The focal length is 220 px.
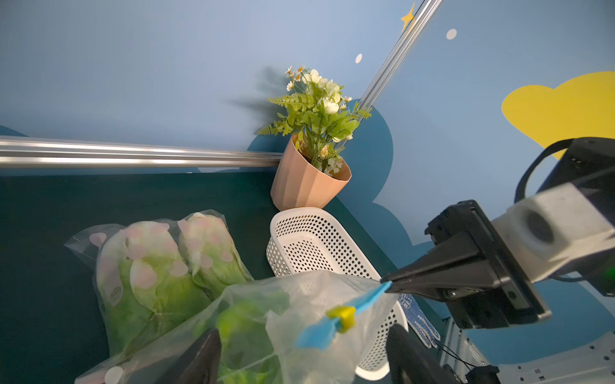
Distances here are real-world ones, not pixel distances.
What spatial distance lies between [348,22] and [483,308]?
0.588m

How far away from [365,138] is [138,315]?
2.575 feet

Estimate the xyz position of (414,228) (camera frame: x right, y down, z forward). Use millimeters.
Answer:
(387, 67, 754)

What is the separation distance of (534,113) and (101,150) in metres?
0.945

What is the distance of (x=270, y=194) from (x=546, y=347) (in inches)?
35.07

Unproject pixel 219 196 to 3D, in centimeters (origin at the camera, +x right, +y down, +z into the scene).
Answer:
(-20.6, -2.7, 53.1)

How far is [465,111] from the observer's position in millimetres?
623

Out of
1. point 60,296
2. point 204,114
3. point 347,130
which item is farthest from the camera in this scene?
point 347,130

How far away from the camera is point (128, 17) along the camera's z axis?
0.295 m

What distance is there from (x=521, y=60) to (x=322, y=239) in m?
0.664

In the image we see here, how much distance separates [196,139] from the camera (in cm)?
48.3

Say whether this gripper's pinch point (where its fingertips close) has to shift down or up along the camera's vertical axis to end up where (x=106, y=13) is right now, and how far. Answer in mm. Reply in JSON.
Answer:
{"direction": "up", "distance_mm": 289}

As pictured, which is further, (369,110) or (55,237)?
(369,110)

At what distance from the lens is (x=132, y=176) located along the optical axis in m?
0.442

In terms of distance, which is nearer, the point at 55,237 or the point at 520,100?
the point at 55,237

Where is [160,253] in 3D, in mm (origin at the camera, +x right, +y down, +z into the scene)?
(-195, 56, 293)

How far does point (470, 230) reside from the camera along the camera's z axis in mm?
185

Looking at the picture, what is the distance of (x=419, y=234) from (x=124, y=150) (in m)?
0.824

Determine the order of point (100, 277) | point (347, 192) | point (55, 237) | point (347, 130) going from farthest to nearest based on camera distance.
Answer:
1. point (347, 192)
2. point (347, 130)
3. point (55, 237)
4. point (100, 277)

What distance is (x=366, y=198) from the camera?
836 millimetres

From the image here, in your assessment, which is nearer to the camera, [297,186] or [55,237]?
[55,237]

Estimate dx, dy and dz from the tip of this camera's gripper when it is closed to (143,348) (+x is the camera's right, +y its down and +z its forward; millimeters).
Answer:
(-173, 90, 136)

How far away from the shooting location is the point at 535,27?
1.725 ft

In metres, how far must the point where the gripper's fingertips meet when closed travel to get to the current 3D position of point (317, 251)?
0.494

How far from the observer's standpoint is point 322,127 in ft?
1.625

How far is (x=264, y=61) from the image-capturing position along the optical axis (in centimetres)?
44.9

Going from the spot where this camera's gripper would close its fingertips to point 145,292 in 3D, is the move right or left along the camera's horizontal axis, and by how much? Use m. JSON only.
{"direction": "left", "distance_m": 0.187}
